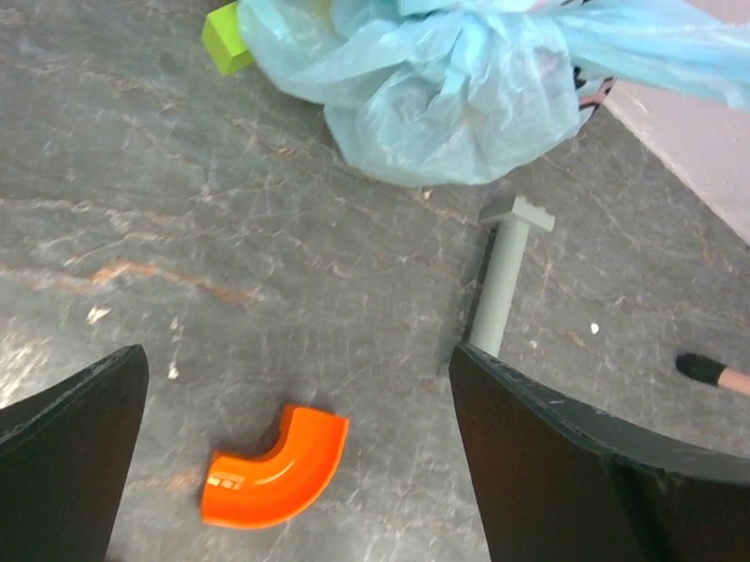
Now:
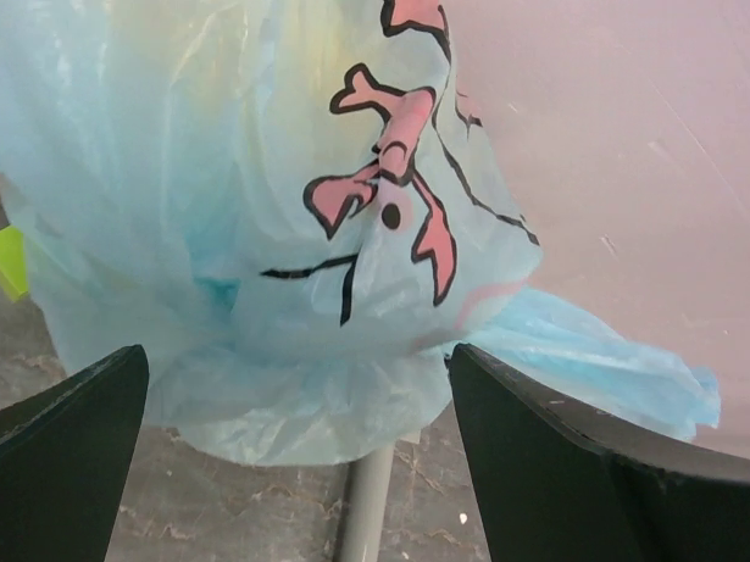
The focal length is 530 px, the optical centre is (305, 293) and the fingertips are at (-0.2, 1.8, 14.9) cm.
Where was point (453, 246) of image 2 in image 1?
out of view
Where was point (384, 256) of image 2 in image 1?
out of view
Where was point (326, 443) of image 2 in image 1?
[463, 154]
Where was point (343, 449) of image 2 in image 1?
[479, 167]
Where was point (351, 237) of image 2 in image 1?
out of view
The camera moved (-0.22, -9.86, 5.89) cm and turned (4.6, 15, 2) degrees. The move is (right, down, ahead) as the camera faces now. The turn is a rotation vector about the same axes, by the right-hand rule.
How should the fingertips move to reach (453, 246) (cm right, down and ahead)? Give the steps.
Same point in image 1: out of view, so can't triangulate
Depth by eye ≈ 14.1 cm
Right of the camera = (x - centre x) × depth / focal length = (453 - 305) × 14.1 / 530 = 3.9 cm
Down from the camera = (y - centre y) × depth / focal length = (246 - 293) × 14.1 / 530 = -1.3 cm
Offset = (right, down, depth) - fingertips = (3.9, -1.3, 14.1) - (-0.2, 1.8, 14.9) = (4.1, -3.1, -0.8) cm
Between the fingers? no
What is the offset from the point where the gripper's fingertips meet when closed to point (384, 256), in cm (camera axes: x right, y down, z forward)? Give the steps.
Same point in image 1: out of view, so can't triangulate
Depth by eye ≈ 13.3 cm
Right of the camera = (x - centre x) × depth / focal length = (384 - 305) × 13.3 / 530 = 2.0 cm
Down from the camera = (y - centre y) × depth / focal length = (256 - 293) × 13.3 / 530 = -0.9 cm
Offset = (right, down, depth) - fingertips = (2.0, -0.9, 13.3) - (-0.2, 1.8, 14.9) = (2.2, -2.7, -1.6) cm
Between the fingers? no
